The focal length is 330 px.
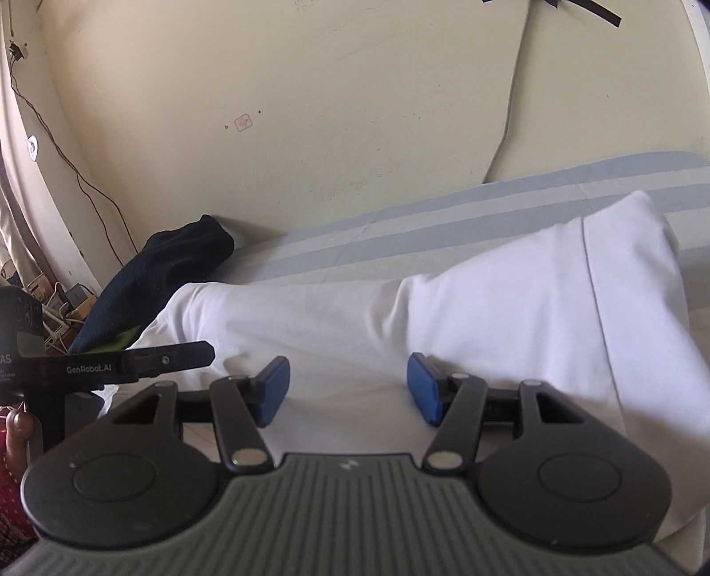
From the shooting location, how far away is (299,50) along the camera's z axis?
373 mm

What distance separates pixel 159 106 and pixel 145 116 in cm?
5.6

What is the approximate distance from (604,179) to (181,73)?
659 millimetres

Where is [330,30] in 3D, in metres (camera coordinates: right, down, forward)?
(-0.024, -0.339, 0.343)

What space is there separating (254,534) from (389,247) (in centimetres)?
33.4

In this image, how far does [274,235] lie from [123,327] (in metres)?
0.310

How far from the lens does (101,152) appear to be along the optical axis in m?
0.621

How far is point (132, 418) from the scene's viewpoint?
6.7cm

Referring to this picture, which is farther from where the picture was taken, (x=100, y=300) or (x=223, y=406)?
(x=100, y=300)

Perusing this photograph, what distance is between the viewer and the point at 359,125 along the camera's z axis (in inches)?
16.48

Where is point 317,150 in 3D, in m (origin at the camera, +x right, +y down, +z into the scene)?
(-0.046, -0.201, 0.462)

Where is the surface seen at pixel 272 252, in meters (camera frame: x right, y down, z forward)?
(-0.123, -0.055, 0.523)

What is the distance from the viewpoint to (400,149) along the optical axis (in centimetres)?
42.2

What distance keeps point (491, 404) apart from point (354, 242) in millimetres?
340

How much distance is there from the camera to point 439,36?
30.9 cm

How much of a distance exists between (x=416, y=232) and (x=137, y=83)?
2.058 ft

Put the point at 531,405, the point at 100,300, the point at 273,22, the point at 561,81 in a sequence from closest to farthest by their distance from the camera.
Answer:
the point at 531,405, the point at 561,81, the point at 273,22, the point at 100,300

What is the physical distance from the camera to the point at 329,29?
0.342 meters

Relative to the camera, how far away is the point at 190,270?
0.427 meters

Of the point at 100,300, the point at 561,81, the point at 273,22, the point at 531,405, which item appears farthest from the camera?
the point at 100,300

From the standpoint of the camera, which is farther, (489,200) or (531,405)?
(489,200)

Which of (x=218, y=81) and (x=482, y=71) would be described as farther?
(x=218, y=81)

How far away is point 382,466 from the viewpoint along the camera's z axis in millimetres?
56
